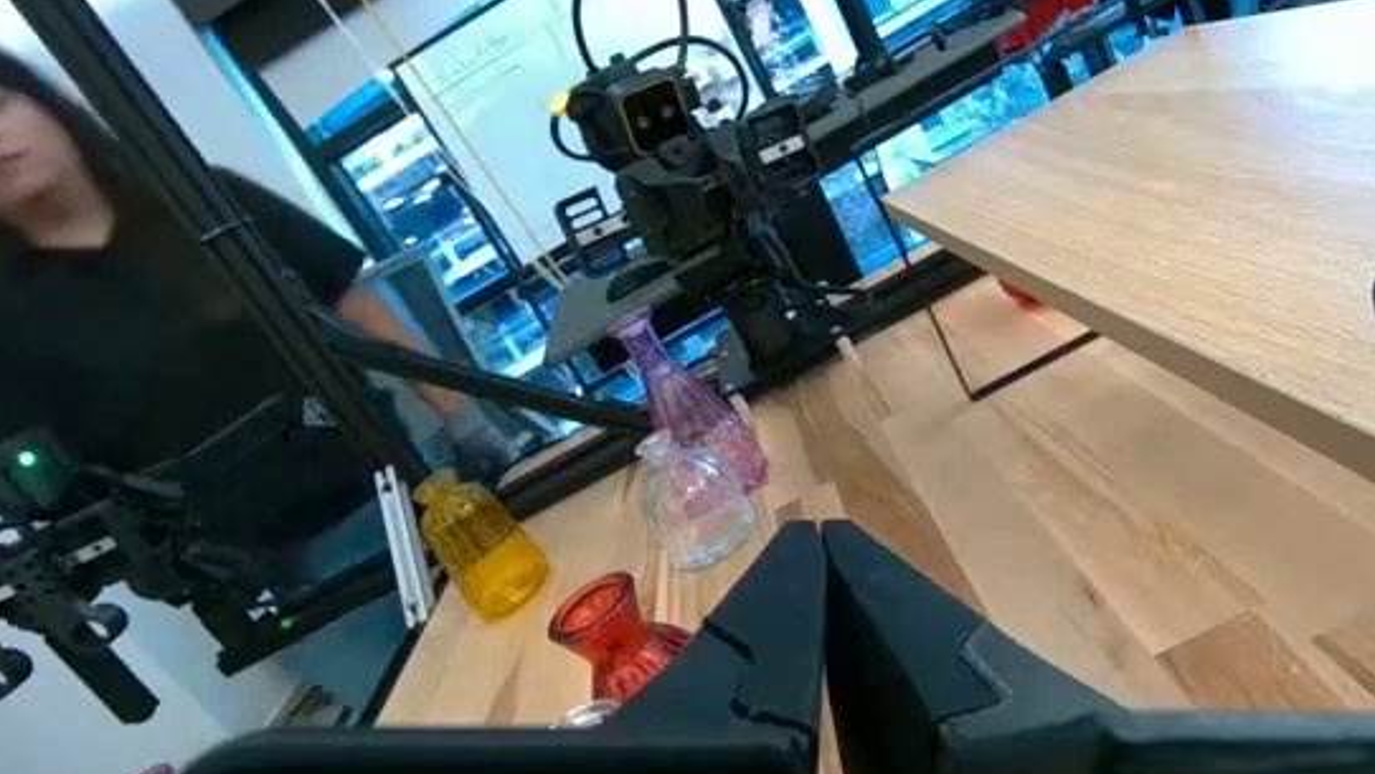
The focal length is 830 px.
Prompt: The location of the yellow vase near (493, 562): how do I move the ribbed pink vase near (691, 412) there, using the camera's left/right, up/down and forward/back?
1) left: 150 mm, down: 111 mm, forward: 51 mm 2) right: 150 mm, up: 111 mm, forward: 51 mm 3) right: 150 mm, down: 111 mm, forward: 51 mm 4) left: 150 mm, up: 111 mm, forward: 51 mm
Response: 1

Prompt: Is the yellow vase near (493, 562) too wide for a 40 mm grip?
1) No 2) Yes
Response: 2

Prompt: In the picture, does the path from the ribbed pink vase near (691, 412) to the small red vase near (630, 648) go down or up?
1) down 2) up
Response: 1

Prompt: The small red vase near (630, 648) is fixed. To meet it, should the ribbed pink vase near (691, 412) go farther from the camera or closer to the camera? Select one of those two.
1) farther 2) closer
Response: 2

